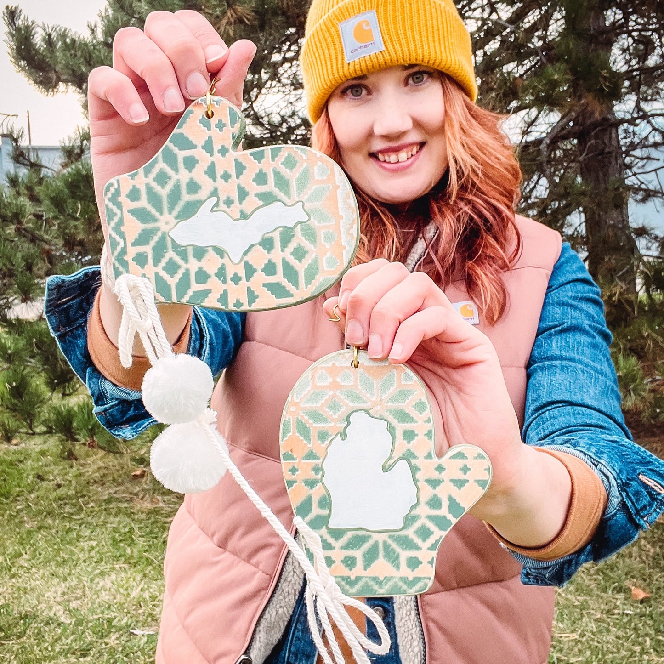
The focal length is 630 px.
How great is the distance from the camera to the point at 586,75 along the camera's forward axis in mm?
1761

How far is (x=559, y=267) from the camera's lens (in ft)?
3.28

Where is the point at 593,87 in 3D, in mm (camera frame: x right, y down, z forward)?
(722, -673, 1746)

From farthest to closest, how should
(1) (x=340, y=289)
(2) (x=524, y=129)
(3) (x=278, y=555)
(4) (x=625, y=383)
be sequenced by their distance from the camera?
(2) (x=524, y=129)
(4) (x=625, y=383)
(3) (x=278, y=555)
(1) (x=340, y=289)

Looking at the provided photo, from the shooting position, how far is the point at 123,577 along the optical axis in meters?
2.09

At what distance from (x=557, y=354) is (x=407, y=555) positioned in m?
0.47

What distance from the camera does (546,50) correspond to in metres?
2.15

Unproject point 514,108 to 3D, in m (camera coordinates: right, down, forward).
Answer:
(0.56, -0.69, 1.94)

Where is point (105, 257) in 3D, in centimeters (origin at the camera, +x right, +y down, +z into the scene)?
(-21, -7, 60)

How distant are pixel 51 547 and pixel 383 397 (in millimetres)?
2153

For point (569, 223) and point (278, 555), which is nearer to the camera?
point (278, 555)

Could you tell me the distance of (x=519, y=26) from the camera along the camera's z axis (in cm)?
226

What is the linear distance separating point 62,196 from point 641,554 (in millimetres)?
2234

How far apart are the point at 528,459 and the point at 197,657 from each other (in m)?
0.59

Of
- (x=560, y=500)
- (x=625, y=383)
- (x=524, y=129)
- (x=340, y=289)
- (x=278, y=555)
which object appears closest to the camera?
(x=340, y=289)

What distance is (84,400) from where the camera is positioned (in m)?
2.68

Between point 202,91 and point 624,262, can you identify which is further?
point 624,262

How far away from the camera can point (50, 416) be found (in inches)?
98.4

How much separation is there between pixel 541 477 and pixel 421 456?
6.4 inches

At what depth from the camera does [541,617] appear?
94cm

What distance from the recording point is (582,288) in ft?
3.17

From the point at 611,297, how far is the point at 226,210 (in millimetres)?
1820
